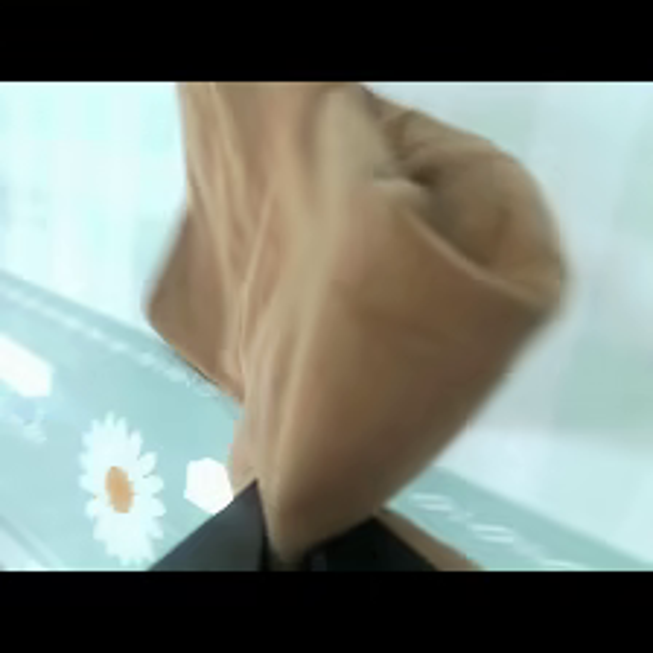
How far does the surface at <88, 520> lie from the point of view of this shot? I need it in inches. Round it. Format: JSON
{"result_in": 23}
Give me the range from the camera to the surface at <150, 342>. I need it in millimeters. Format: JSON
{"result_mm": 476}
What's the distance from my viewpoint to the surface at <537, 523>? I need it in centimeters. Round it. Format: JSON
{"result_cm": 29}
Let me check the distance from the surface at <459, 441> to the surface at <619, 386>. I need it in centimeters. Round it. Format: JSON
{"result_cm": 8}
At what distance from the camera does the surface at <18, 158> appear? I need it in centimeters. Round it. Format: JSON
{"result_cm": 57}
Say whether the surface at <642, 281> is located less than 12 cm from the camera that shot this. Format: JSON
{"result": false}
